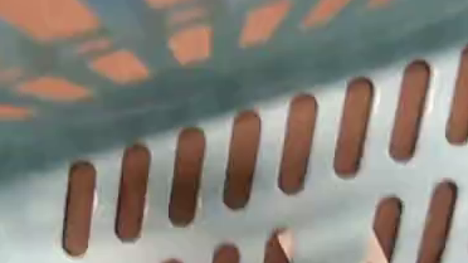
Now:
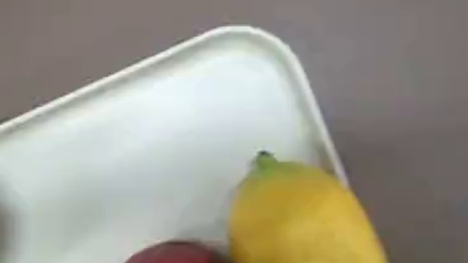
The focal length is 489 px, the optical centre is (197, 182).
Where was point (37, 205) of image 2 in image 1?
out of view
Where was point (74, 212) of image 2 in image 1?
out of view
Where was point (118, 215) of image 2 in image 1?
out of view
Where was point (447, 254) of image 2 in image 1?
out of view
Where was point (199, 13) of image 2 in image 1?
out of view
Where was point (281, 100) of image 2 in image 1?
out of view
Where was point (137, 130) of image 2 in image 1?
out of view
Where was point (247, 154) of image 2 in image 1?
out of view
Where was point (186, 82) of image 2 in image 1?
out of view
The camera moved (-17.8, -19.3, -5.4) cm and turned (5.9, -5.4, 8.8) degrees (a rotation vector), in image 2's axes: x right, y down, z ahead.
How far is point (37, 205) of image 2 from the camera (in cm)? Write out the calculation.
Match in image 1: out of view, so can't triangulate
Depth ≈ 24.7 cm
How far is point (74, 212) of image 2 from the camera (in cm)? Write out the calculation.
Match in image 1: out of view, so can't triangulate
Depth ≈ 24.6 cm
